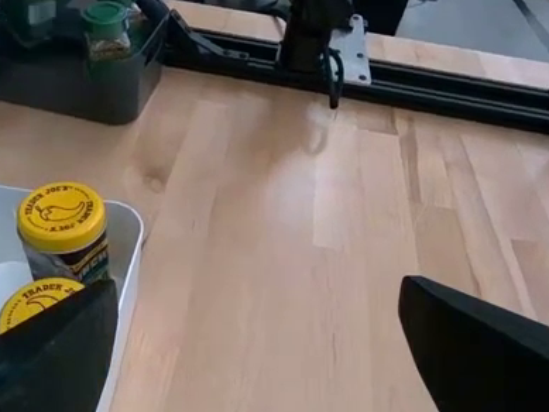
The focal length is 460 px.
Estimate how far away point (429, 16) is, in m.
2.752
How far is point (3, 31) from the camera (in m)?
0.522
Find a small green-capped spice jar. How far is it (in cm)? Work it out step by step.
Pixel: (105, 16)
Opposite edges: (103, 2), (110, 60)
Apparent span = √((110 - 103)² + (60 - 2)²) = 58 px
Actual span ≈ 5.6 cm
Depth = focal length · actual span / apparent span = 460 · 5.6 / 58 = 44.4 cm
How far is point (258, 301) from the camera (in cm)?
36.5
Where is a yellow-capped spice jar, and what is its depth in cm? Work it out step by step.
Pixel: (61, 210)
Opposite edges: (20, 235), (105, 231)
Apparent span = √((105 - 20)² + (235 - 231)²) = 85 px
Actual span ≈ 4.6 cm
Depth = focal length · actual span / apparent span = 460 · 4.6 / 85 = 24.9 cm
